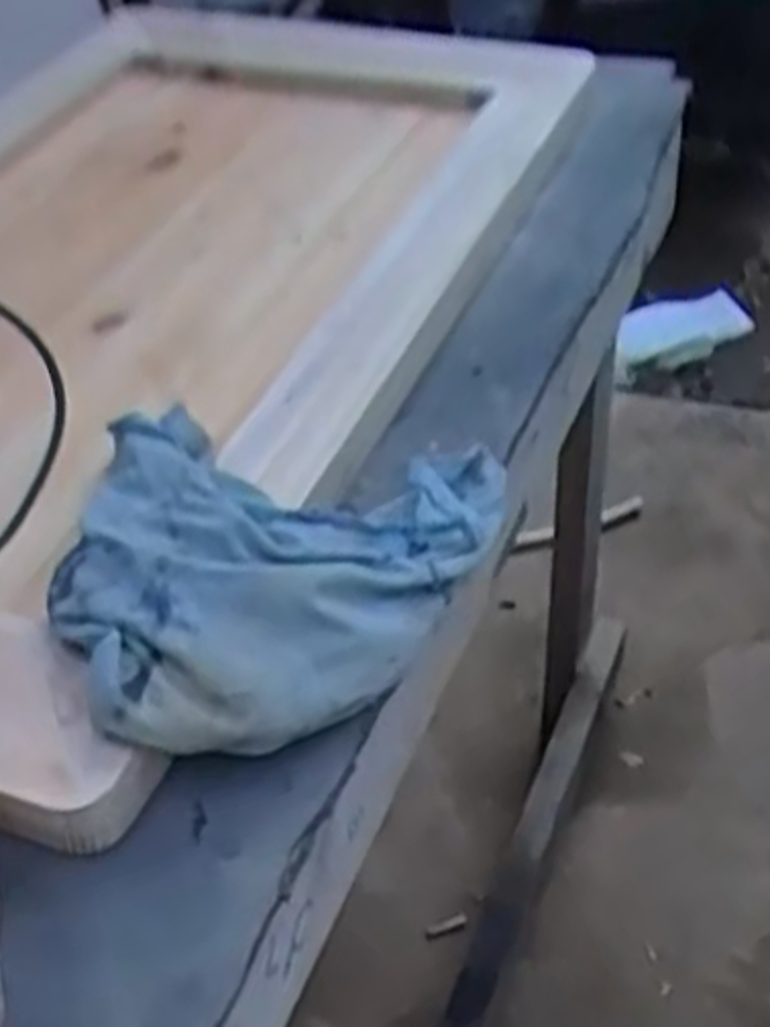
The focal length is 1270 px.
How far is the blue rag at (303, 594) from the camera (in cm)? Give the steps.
Endpoints: (59, 563), (478, 563)
Physical span: about 22.7 cm
Span in pixels = 478 - 59 = 419 px
Distance = focal length * physical span / span in pixels = 1270 * 22.7 / 419 = 68.8 cm
